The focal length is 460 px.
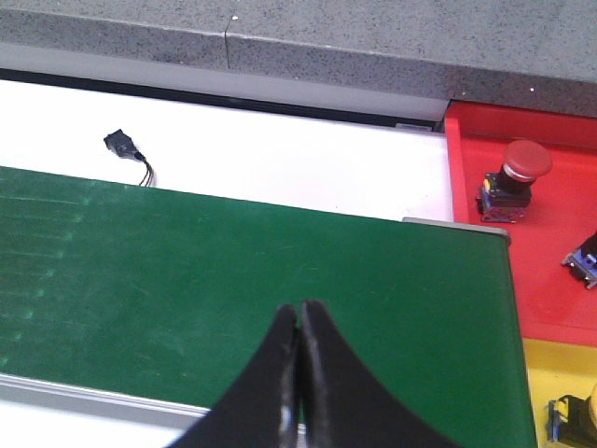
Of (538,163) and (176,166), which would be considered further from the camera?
(176,166)

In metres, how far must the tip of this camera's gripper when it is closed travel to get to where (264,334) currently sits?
0.17

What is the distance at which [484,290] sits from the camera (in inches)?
11.83

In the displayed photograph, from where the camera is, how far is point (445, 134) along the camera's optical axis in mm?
482

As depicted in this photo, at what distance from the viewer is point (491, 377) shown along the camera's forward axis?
268mm

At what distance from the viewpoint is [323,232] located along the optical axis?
1.061ft

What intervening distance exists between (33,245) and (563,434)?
367 millimetres

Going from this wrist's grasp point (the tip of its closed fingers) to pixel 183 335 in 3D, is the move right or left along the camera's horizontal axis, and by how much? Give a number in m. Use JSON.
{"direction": "left", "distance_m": 0.073}

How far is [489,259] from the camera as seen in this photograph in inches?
12.35

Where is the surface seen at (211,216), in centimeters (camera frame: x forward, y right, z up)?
(32.9, -6.6, -0.1)

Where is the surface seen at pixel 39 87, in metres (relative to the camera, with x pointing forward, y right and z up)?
(0.508, -0.289, 0.140)

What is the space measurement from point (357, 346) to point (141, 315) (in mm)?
135

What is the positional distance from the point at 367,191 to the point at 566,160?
0.21 meters

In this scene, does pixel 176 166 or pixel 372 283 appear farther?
pixel 176 166

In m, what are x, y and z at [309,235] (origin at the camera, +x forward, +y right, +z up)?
(0.322, 0.005, -0.015)

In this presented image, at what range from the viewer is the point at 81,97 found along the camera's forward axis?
50.2cm

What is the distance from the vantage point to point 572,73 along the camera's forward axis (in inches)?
15.85

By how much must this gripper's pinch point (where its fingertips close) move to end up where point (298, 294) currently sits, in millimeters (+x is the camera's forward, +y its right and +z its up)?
(179, -3, -20)

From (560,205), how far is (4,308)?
0.45 meters

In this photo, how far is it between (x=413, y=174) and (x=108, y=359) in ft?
1.04

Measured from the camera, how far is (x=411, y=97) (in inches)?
17.99

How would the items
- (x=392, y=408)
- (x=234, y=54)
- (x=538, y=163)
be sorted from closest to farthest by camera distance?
(x=392, y=408) → (x=538, y=163) → (x=234, y=54)

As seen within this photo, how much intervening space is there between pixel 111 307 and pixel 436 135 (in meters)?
0.36

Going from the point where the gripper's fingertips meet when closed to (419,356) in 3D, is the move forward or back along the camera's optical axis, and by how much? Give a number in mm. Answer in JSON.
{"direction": "forward", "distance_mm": 157}

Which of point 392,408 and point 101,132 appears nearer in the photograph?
point 392,408

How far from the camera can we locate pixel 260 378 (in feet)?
0.26

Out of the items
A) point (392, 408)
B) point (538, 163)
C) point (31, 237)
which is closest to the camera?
point (392, 408)
